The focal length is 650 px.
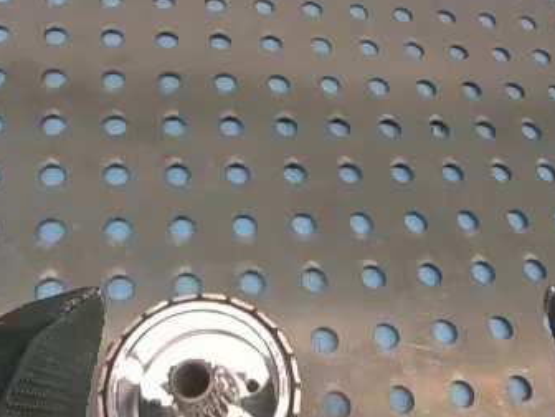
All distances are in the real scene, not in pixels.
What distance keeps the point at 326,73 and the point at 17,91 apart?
112 mm

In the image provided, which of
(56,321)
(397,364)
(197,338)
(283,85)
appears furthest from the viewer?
(283,85)

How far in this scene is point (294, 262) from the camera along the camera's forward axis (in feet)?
0.685

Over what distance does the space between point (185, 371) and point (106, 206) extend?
0.072 metres

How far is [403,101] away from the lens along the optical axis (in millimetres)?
253

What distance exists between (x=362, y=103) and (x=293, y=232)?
0.064 meters

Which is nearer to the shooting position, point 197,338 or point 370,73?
point 197,338

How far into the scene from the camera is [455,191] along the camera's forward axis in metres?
0.237

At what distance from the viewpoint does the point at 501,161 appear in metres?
0.249

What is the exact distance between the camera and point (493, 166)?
249mm

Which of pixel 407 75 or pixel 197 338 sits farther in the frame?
pixel 407 75

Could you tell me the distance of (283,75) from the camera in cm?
24.6

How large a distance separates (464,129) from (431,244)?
54 millimetres

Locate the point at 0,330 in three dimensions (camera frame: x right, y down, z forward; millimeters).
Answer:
(-34, 15, 78)

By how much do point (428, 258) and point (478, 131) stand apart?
0.205 feet

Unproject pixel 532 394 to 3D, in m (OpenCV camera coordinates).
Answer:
(0.079, 0.058, 0.205)

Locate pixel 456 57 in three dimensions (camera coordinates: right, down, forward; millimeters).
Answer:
(74, -63, 277)

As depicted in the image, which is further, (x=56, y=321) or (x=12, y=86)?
(x=12, y=86)

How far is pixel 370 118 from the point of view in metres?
0.245

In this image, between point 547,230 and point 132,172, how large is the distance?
5.78 inches

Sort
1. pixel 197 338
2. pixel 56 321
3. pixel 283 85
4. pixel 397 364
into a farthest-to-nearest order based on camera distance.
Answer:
1. pixel 283 85
2. pixel 397 364
3. pixel 197 338
4. pixel 56 321

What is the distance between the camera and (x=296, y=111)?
23.9 cm

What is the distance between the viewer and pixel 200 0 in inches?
10.09
